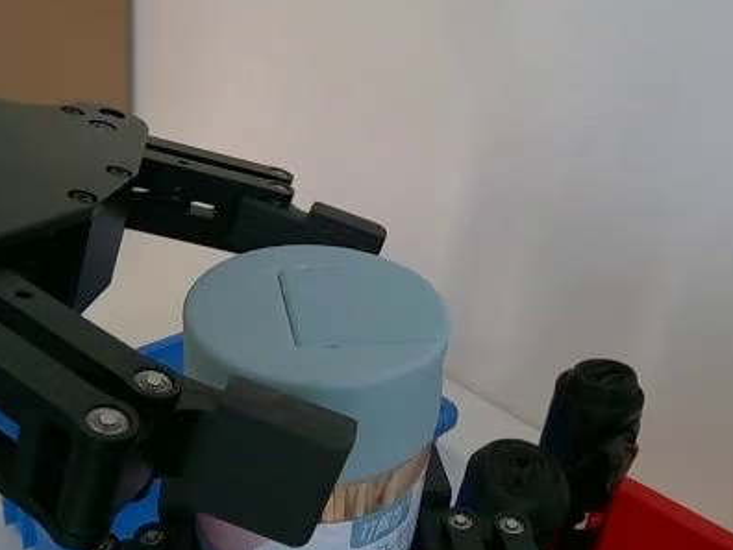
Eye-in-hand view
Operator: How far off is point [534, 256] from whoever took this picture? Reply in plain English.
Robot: Looking through the camera, point [534, 256] is about 54.5 centimeters away.
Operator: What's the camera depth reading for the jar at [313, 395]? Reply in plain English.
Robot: The camera sees the jar at [313, 395] at a depth of 10.7 centimeters.
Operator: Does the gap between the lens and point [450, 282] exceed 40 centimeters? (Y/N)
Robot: Y
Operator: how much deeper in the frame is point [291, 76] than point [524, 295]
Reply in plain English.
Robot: How much farther point [291, 76] is than point [524, 295] from the camera: 9.6 centimeters.
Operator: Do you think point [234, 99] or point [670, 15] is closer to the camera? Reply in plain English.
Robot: Depth-wise, of point [234, 99] and point [670, 15], the nearer is point [670, 15].
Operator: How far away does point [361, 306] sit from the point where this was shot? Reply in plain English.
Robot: The range from the camera to point [361, 306] is 12.6 centimeters.
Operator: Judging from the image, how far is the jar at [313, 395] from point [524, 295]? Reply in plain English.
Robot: The distance separating the jar at [313, 395] and point [524, 295] is roughly 46.7 centimeters.
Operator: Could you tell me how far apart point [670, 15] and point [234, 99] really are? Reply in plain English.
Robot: Point [670, 15] and point [234, 99] are 41.1 centimeters apart.
